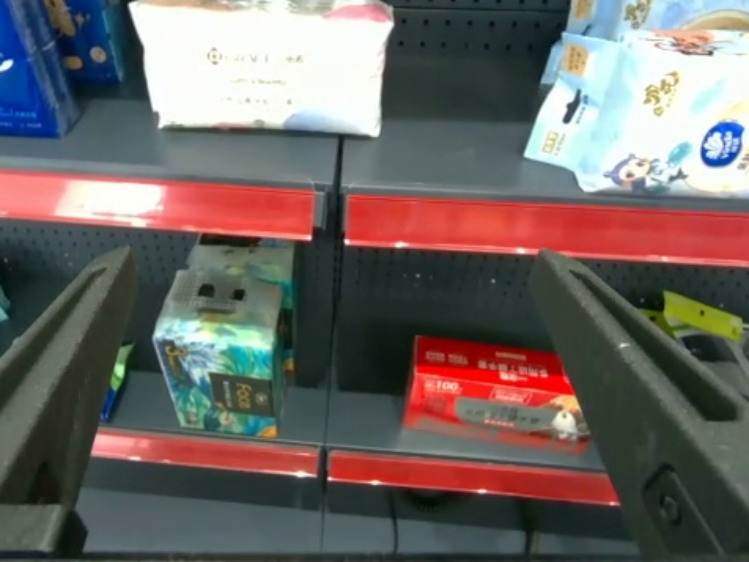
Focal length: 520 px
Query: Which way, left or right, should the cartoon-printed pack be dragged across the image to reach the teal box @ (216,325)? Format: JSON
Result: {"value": "left"}
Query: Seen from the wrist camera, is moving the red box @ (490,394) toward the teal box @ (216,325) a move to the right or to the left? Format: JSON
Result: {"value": "left"}
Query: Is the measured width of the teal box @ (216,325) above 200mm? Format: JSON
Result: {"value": false}
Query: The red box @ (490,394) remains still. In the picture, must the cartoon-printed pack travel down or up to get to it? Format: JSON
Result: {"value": "down"}
